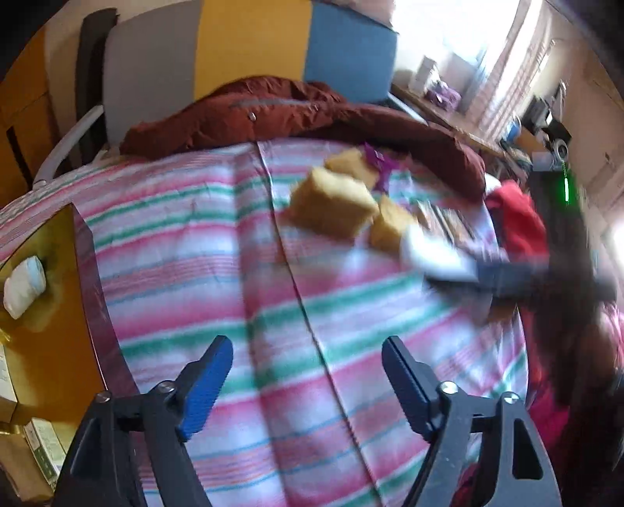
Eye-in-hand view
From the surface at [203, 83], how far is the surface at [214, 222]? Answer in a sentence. From the surface at [203, 83] to the surface at [214, 222] it is 70.1 cm.
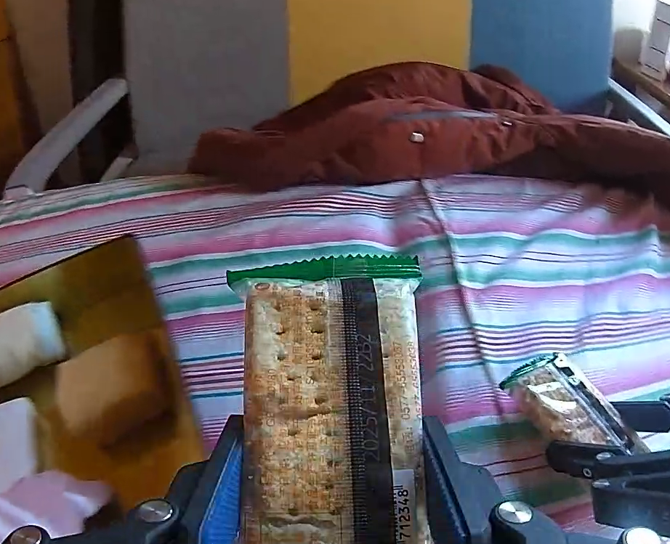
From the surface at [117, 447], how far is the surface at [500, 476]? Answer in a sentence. From the surface at [117, 447] to the surface at [500, 476] it is 22.8 cm.
